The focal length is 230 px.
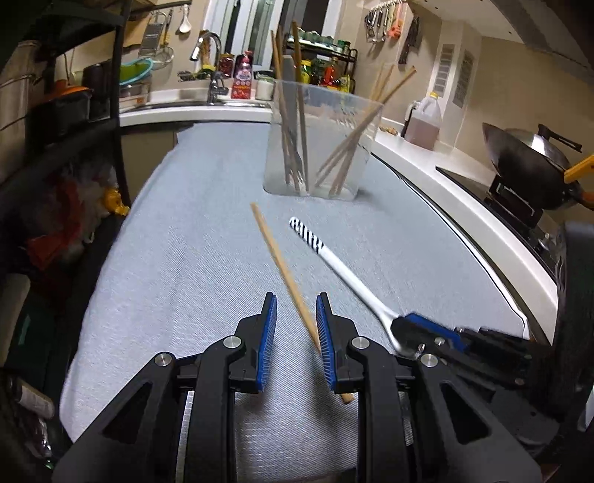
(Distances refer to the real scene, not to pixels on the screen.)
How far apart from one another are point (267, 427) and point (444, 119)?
1114 mm

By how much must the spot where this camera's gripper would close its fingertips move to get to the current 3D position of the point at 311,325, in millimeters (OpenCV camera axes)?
(11, 27, 29)

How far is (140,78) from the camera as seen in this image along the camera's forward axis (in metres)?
0.675

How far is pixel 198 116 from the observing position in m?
0.606

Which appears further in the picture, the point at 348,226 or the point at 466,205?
the point at 466,205

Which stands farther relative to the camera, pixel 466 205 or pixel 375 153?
pixel 375 153

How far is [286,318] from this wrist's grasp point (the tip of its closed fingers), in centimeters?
3.8

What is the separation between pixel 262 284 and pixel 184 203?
15.3 cm

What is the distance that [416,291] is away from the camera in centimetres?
20.4

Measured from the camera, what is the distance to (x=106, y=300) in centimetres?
13.0

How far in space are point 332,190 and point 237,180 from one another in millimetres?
142

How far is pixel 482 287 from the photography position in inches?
8.88

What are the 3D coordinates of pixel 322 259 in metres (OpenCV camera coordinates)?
(0.024, 0.017, 0.220)

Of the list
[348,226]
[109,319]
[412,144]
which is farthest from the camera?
[412,144]

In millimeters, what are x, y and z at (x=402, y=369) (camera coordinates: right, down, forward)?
(40, 48, 70)

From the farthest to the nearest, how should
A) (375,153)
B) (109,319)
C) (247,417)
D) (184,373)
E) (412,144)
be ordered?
(412,144)
(375,153)
(109,319)
(247,417)
(184,373)

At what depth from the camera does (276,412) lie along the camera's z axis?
10.5 cm

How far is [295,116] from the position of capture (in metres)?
0.246

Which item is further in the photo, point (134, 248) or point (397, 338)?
point (134, 248)

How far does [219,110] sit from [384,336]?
0.745 m

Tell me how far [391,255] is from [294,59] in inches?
9.85

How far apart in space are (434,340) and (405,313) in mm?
66

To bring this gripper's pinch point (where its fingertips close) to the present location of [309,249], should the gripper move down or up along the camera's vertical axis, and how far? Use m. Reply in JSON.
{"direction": "up", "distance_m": 0.027}

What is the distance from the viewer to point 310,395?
11.7cm

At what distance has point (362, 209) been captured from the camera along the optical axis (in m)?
0.317

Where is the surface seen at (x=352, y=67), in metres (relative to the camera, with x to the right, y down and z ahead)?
(0.304, -0.971, 0.971)

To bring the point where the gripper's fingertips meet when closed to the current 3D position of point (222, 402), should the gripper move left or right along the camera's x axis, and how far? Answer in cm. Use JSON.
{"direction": "left", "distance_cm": 2.1}
